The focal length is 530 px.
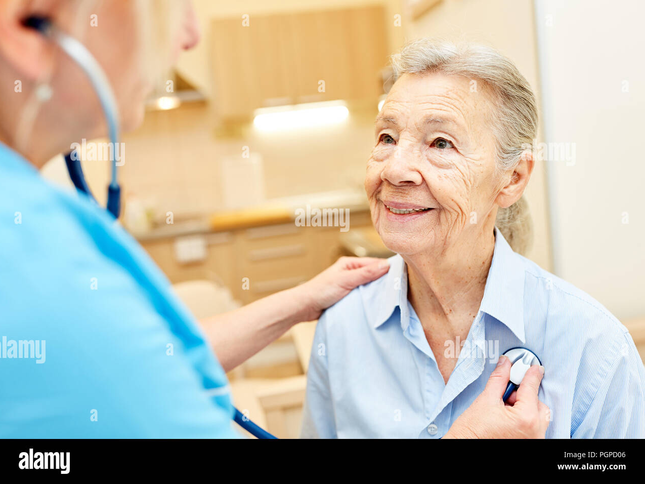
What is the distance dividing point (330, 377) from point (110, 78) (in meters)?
0.81

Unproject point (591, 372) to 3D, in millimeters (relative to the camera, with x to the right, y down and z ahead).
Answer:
(442, 214, 865)

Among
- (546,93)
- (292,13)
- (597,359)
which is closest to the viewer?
(597,359)

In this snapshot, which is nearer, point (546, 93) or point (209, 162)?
point (546, 93)

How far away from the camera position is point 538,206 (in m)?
1.30

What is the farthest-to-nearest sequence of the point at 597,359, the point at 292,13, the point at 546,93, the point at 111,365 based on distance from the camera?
1. the point at 292,13
2. the point at 546,93
3. the point at 597,359
4. the point at 111,365

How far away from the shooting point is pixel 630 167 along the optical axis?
4.11 ft

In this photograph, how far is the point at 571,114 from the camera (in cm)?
122

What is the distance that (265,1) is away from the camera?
452 centimetres

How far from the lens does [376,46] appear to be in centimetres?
425

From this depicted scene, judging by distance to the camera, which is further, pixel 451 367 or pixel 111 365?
pixel 451 367

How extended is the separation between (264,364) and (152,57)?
7.04ft

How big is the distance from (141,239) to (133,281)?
3541 mm

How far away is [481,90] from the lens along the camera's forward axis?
37.3 inches

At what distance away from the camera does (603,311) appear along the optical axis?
904mm

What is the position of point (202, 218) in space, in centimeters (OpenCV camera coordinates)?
(-99, -19, 433)

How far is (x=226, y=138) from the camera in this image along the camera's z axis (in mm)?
4566

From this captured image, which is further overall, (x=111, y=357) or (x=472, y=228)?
(x=472, y=228)

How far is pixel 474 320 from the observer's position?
3.13 ft

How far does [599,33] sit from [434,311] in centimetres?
76

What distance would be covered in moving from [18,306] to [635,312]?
4.56 feet

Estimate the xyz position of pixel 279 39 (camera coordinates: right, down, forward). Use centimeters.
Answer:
(-34, -159, 414)

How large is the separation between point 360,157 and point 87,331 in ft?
14.7
